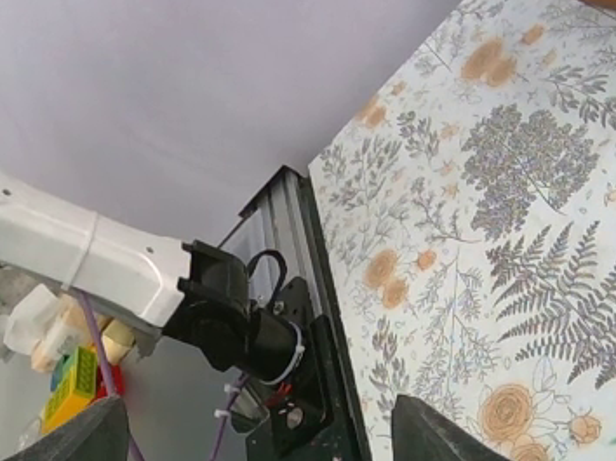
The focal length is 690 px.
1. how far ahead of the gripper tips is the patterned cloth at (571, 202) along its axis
Roughly 28.7 centimetres.
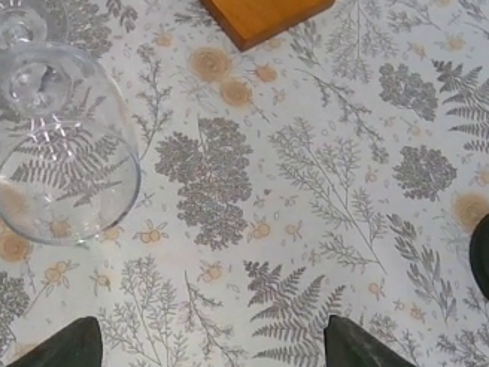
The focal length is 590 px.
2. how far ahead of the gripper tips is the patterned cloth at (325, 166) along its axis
Roughly 33.4 centimetres.
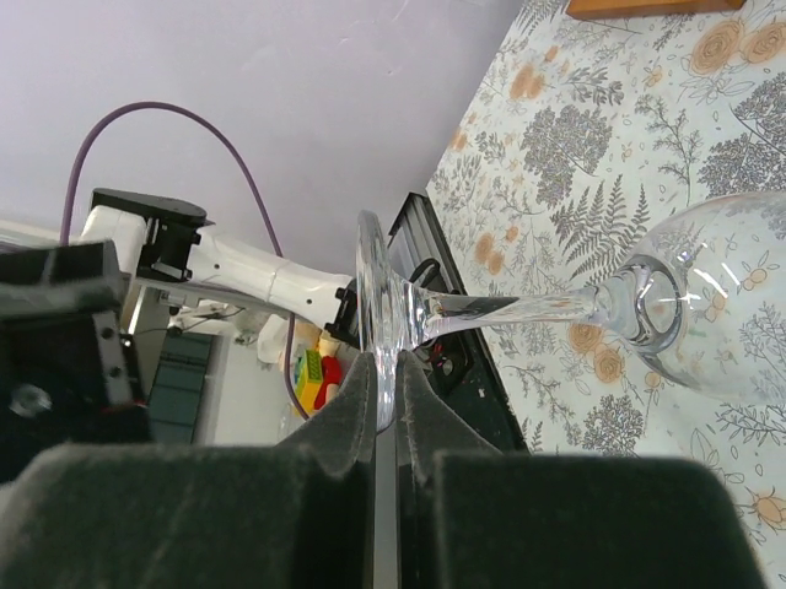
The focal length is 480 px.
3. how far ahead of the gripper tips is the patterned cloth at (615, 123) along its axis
Roughly 32.7 centimetres.
